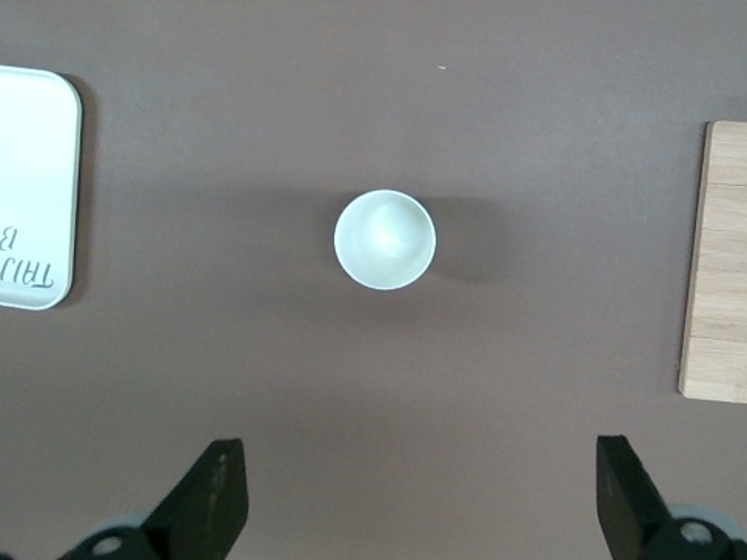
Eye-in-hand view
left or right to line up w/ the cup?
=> left
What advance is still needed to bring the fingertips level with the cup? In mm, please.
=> 368
